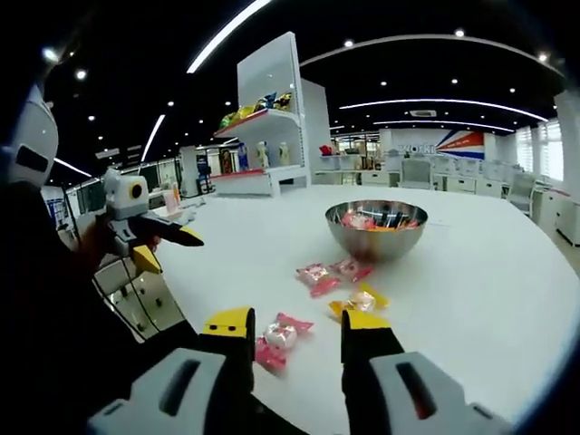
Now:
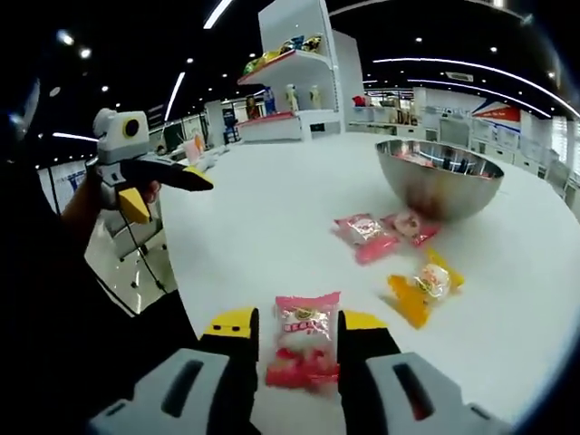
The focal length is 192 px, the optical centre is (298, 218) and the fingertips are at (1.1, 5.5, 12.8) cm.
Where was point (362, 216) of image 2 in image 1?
[315, 265]
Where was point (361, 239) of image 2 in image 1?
[313, 281]
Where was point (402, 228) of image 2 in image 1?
[344, 271]
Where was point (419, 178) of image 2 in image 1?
[355, 236]
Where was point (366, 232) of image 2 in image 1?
[317, 276]
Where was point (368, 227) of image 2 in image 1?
[319, 273]
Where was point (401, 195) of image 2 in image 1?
[344, 247]
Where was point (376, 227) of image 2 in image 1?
[324, 273]
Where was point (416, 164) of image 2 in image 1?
[352, 227]
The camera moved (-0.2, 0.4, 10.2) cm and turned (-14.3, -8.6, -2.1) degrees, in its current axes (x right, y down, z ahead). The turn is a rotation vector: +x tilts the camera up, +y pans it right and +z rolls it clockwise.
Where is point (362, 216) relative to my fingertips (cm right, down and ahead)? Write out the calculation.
Match in image 1: (315, 265)
Lens distortion: too large to triangulate
Depth by eye: about 22.0 cm
Right of the camera: about 7.6 cm
Down from the camera: about -0.3 cm
From the fingertips = (right, down, depth) - fingertips = (7.6, -0.3, 22.0) - (1.1, 5.5, 12.8) = (6.5, -5.8, 9.2) cm
Between the fingers? no
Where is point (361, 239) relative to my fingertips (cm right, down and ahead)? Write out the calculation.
Match in image 1: (313, 281)
Lens distortion: too large to triangulate
Depth by eye: about 19.6 cm
Right of the camera: about 6.7 cm
Down from the camera: about 2.3 cm
From the fingertips = (right, down, depth) - fingertips = (6.7, 2.3, 19.6) - (1.1, 5.5, 12.8) = (5.6, -3.2, 6.8) cm
Between the fingers? no
